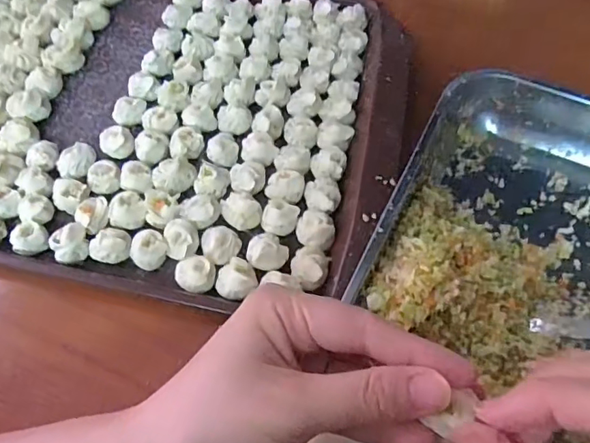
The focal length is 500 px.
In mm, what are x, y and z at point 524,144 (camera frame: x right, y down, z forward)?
(164, -56, 380)

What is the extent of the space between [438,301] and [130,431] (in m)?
0.166

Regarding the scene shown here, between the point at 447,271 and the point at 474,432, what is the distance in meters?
0.108

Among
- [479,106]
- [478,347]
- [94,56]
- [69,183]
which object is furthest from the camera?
[94,56]

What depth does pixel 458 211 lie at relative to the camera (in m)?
0.352

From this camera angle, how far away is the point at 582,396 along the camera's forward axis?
179mm

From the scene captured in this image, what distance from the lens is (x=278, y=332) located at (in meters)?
0.214

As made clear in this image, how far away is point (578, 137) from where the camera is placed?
0.369 m

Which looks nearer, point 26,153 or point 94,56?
point 26,153

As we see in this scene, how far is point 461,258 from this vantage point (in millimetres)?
305

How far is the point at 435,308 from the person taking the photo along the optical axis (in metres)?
0.278

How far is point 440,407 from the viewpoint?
0.652ft

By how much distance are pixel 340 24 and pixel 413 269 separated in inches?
9.56

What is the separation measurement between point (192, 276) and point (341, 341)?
0.420ft

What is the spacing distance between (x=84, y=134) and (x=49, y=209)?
0.075m

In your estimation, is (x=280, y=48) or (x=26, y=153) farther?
(x=280, y=48)

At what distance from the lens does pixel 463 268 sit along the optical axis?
11.87 inches

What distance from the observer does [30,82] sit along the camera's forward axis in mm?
390

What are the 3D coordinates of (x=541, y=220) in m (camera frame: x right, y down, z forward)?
(0.161, -0.002, 0.351)

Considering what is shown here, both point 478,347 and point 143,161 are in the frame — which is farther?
point 143,161

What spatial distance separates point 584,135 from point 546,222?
7.2 centimetres

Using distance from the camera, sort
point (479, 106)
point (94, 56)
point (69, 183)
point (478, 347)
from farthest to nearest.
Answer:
1. point (94, 56)
2. point (479, 106)
3. point (69, 183)
4. point (478, 347)

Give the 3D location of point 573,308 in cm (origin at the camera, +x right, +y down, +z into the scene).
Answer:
(15.3, 4.7, 29.9)
